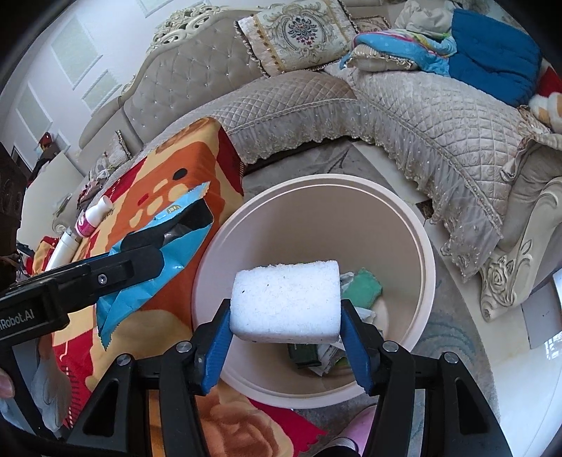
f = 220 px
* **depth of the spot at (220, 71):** 1026 millimetres
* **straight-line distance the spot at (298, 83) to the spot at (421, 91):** 591 millimetres
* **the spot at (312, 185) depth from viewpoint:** 274 millimetres
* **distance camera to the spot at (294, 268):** 112 millimetres
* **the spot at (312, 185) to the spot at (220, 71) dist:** 1402 millimetres
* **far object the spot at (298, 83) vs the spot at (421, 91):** the spot at (298, 83)
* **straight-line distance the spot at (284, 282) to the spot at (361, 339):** 47 millimetres
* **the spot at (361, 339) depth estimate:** 79 millimetres
